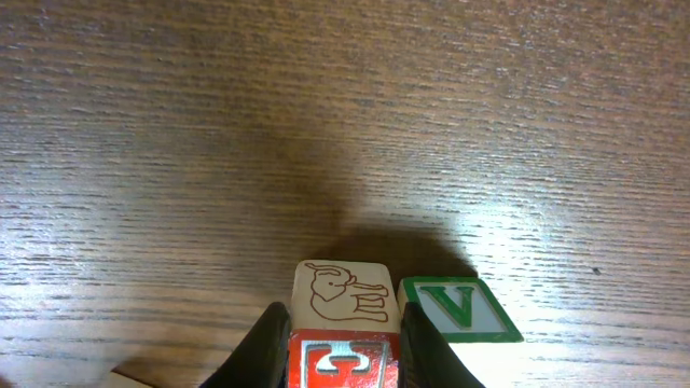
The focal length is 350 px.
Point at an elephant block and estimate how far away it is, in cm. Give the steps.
Location: (343, 298)
Edges: (294, 294), (394, 297)
Apparent span = √((394 - 294)² + (297 - 294)²) = 100 px
True span ≈ 2.8 cm
Distance from the camera = focal length × true span / apparent span = 350 × 2.8 / 100 = 9.8 cm
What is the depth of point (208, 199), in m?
0.103
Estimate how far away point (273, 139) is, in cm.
9.8
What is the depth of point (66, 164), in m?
0.096
